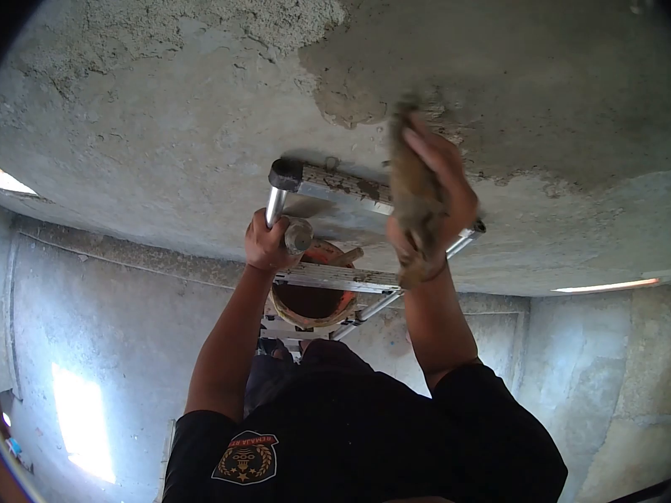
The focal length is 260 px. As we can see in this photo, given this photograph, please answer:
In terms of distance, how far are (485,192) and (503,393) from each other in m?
0.33

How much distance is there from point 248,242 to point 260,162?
155 millimetres

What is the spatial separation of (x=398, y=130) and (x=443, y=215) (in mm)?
77

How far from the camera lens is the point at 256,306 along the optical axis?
1.463ft

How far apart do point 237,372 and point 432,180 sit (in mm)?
370

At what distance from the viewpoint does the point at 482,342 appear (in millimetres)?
2763

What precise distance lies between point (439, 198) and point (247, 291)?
379 millimetres

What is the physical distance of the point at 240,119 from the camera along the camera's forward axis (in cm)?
26.2

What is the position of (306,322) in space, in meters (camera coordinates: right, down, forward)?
(-0.077, 0.188, 0.664)

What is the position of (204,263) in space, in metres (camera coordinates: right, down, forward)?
(-0.965, 0.085, 1.724)

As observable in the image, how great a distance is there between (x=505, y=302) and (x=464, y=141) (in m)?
3.31

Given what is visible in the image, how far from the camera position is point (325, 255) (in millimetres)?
860

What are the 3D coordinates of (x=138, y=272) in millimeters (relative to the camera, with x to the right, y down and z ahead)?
(-1522, 159, 1565)

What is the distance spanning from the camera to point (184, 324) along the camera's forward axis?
172.7 centimetres

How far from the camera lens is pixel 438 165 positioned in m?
0.18

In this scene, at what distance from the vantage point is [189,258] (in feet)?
5.55

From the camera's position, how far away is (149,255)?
5.198ft

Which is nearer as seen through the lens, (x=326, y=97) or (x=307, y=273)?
(x=326, y=97)

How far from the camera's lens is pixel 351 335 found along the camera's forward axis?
205.5 centimetres
